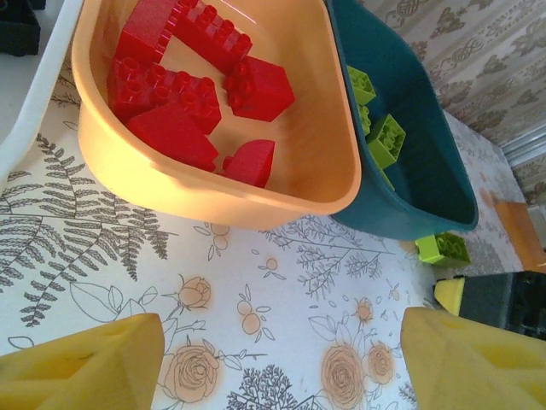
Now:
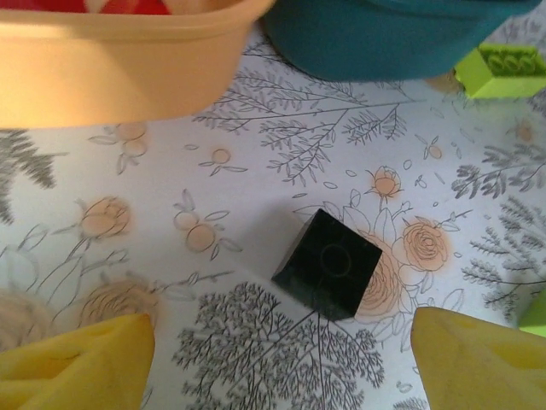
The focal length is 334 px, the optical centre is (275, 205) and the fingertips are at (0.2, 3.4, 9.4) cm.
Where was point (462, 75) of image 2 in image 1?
[420, 244]
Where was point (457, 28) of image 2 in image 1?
[426, 223]
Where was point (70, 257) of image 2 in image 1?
[169, 317]
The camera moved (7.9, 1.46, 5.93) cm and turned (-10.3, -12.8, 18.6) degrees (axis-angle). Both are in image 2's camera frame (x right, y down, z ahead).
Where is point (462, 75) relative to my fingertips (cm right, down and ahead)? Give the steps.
In image 1: (420, 244)
Lens distortion: small
With the camera's turn undone = (420, 244) rotated by (10.3, 12.8, -18.6) degrees = (516, 117)
Disparity in x = 516 - 462 = 54 px
Pixels from centre = 516 - 275 = 241 px
Depth = (focal length · move right - pixels from centre · move ahead) / disparity = (334 · 7.9 - 241 · 5.93) / 54 = (2638.6 - 1429.13) / 54 = 1209.47 / 54 = 22.4 cm
Right of the camera ≈ 12.7 cm
Down from the camera ≈ -8.8 cm
From the fingertips = (right, down, depth) - fingertips = (12.7, -8.8, 22.4) - (0.2, 3.4, 9.4) = (12.5, -12.2, 13.0) cm
Is that point where the fingertips would close? no
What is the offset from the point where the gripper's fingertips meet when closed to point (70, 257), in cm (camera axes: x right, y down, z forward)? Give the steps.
In image 1: (169, 317)
Lens distortion: small
With the camera's turn undone = (169, 317) rotated by (10.3, 12.8, -18.6) degrees = (277, 265)
Disparity in x = 277 - 70 = 207 px
Pixels from centre = 277 - 275 = 2 px
Depth = (focal length · move right - pixels from centre · move ahead) / disparity = (334 · 7.9 - 2 · 5.93) / 207 = (2638.6 - 11.86) / 207 = 2626.74 / 207 = 12.7 cm
Right of the camera = (x - centre x) · depth / focal length = (70 - 275) · 12.7 / 334 = -7.8 cm
Down from the camera = (y - centre y) · depth / focal length = (257 - 205) · 12.7 / 334 = 2.0 cm
From the fingertips = (right, down, depth) - fingertips = (-7.8, 2.0, 12.7) - (0.2, 3.4, 9.4) = (-8.0, -1.4, 3.3) cm
Is that point where the fingertips would close? no
